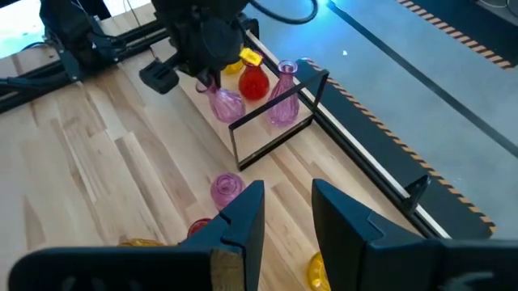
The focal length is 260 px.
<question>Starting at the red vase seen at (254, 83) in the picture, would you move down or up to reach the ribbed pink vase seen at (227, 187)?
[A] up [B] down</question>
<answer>[B]</answer>
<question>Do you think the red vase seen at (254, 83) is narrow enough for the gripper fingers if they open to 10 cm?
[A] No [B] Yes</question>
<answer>[B]</answer>
